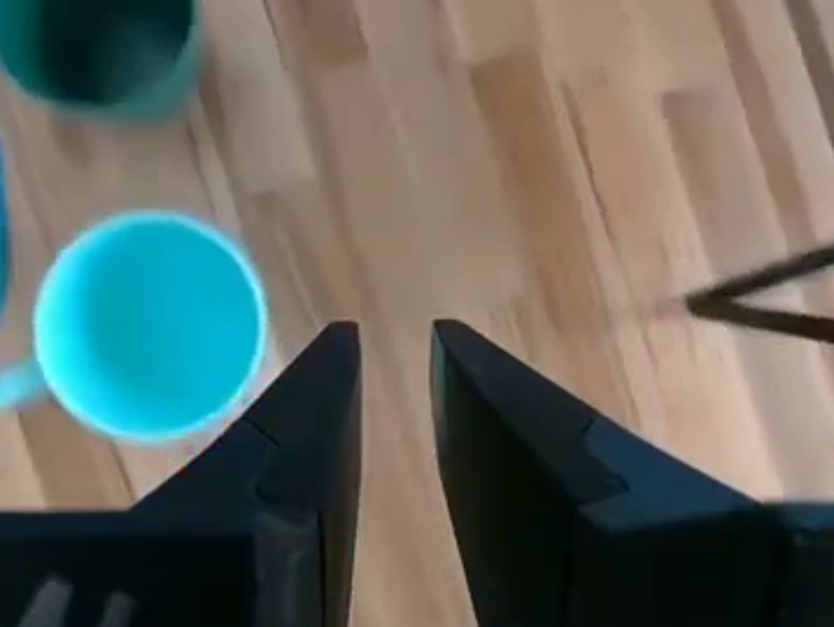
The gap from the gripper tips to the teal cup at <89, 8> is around 29.5 cm.
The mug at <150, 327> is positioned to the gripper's left.
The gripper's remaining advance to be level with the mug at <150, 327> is 22.4 cm.
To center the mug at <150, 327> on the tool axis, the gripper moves 9.7 cm left and 11.7 cm down.
